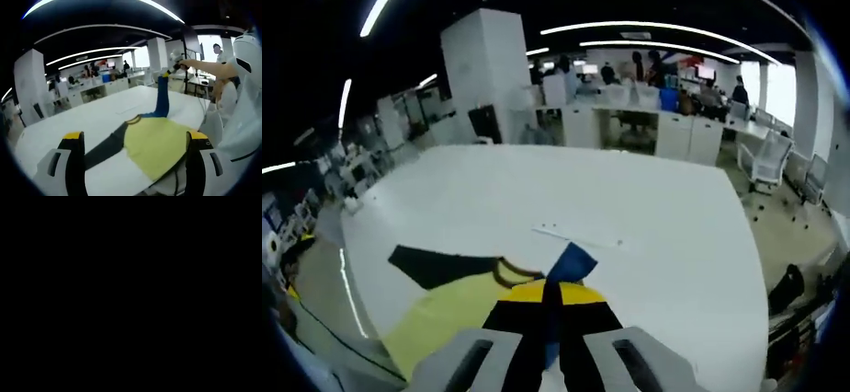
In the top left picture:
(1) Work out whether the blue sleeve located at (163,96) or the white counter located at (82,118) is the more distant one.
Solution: The white counter sits farther back.
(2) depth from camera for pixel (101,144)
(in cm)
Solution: I'd estimate 41.7 cm.
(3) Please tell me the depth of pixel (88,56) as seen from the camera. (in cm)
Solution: I'd say 516.9 cm.
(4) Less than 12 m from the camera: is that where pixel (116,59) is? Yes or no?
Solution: yes
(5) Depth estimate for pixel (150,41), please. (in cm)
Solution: Maybe 407.5 cm.
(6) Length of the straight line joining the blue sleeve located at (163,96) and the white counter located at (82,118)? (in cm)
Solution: That's roughly 74.8 cm.
